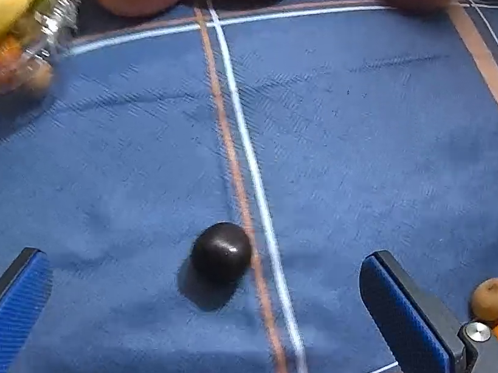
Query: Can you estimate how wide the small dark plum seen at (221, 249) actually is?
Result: 2.8 cm.
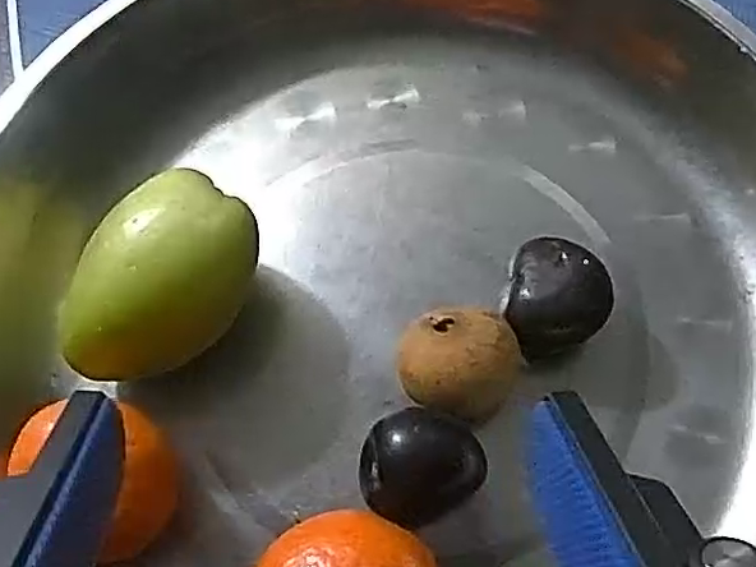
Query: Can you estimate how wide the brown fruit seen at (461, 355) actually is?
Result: 2.6 cm.
